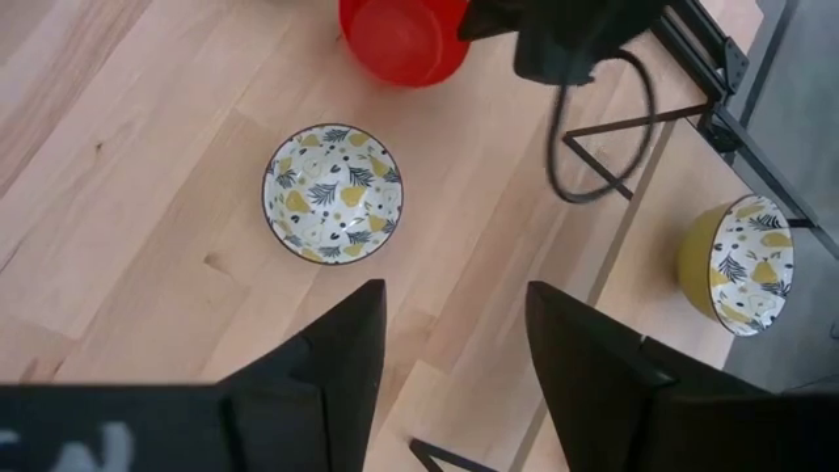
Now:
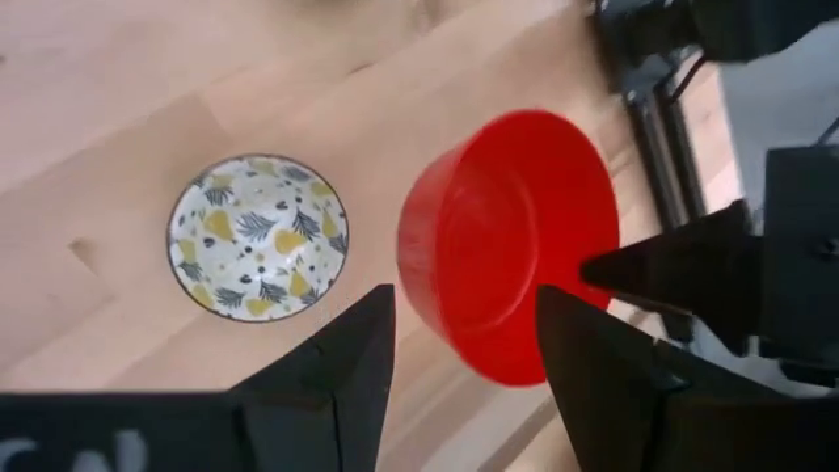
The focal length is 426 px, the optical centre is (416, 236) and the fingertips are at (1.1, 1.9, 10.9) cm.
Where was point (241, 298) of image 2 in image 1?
[338, 249]
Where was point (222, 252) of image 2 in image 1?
[308, 223]
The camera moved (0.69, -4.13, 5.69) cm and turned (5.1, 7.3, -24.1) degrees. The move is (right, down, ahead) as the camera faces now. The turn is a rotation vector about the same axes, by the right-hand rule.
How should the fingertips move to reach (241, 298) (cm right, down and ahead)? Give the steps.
Same point in image 1: (338, 249)
Lens distortion: small
With the camera's turn undone = (338, 249) rotated by (-5.1, -7.3, 24.1) degrees = (275, 241)
Shift in y = 241 - 298 = -57 px
Pixels from centre = 241 - 236 = 5 px
Depth = (focal length * move down - pixels from centre * move ahead) / shift = (426 * (-4.13) - 5 * 5.69) / (-57) = (-1759.38 - 28.45) / (-57) = -1787.83 / (-57) = 31.4 cm
Right of the camera = (x - centre x) * depth / focal length = (241 - 416) * 31.4 / 426 = -12.9 cm
Down from the camera = (y - centre y) * depth / focal length = (298 - 236) * 31.4 / 426 = 4.6 cm
Offset = (right, down, depth) - fingertips = (-12.9, 4.6, 31.4) - (1.1, 1.9, 10.9) = (-14.0, 2.7, 20.5) cm
Between the fingers? no
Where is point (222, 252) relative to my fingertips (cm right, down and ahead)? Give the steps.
Same point in image 1: (308, 223)
Lens distortion: small
With the camera's turn undone = (308, 223) rotated by (-5.1, -7.3, 24.1) degrees = (258, 204)
Shift in y = 204 - 252 = -48 px
Pixels from centre = 204 - 236 = -32 px
Depth = (focal length * move down - pixels from centre * move ahead) / shift = (426 * (-4.13) - (-32) * 5.69) / (-48) = (-1759.38 - (-182.08)) / (-48) = -1577.3 / (-48) = 32.9 cm
Right of the camera = (x - centre x) * depth / focal length = (222 - 416) * 32.9 / 426 = -15.0 cm
Down from the camera = (y - centre y) * depth / focal length = (252 - 236) * 32.9 / 426 = 1.2 cm
Offset = (right, down, depth) - fingertips = (-15.0, 1.2, 32.9) - (1.1, 1.9, 10.9) = (-16.1, -0.7, 22.0) cm
Between the fingers? no
